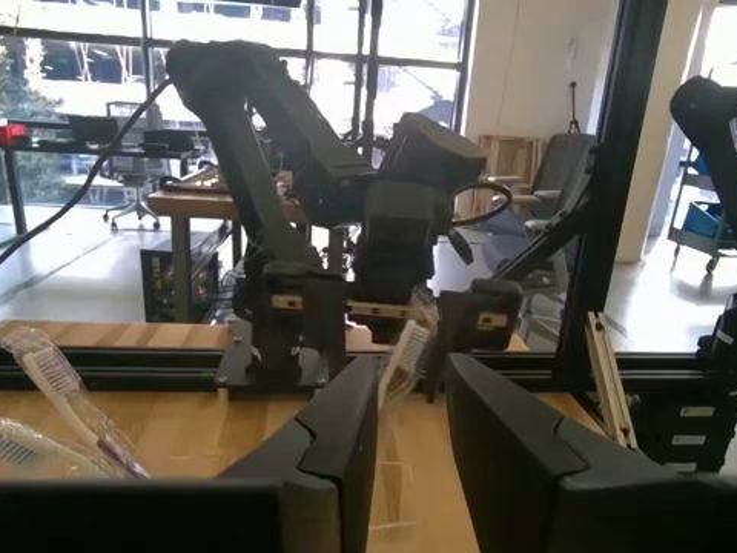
Along the viewing direction, how far away is pixel (209, 475)? Report lengths in cm.
Answer: Roughly 43.3cm from the viewpoint.
So how far away from us is pixel (571, 386) in this picture? Report lengths in cm.
Answer: Roughly 60.2cm.
Distance between pixel (215, 272) and pixel (370, 269) please
Report lengths in cm.
Answer: About 230.4cm.
Using depth, how far is pixel (54, 446) from pixel (178, 26)? Report lengths in cm.
Answer: About 412.0cm apart.
